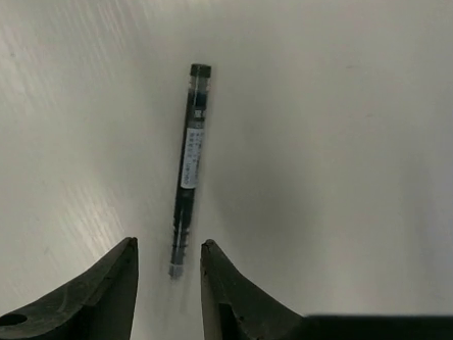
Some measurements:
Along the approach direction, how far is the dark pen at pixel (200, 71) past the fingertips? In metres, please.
Around 0.077 m to go.

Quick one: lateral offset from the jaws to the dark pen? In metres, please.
I'd say 0.013 m to the right.

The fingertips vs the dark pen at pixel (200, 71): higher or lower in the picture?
In the picture, the fingertips appear lower than the dark pen at pixel (200, 71).

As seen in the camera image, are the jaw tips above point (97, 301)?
Yes.

